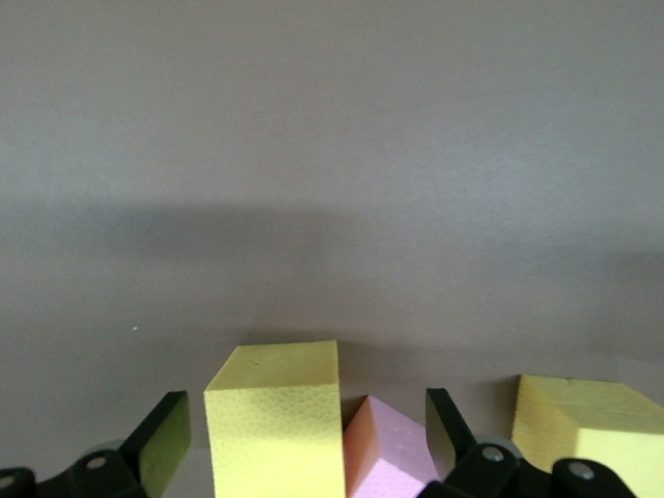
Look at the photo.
left or right of the gripper, the pink block @ column 386, row 451?
=> right
left or right of the gripper, the yellow block @ column 273, row 404?
=> left
Robot, how far forward along the approach axis is the pink block @ column 386, row 451 from your fingertips, in centimetres?
=> 2.4
Report the distance the yellow block @ column 273, row 404 lies ahead of the fingertips along the gripper's heading. Measure in centimetres.
=> 1.4
What vertical offset, in the gripper frame, lies between the pink block @ column 386, row 451 and the gripper's approach axis, in centimetres?
=> down by 4.1
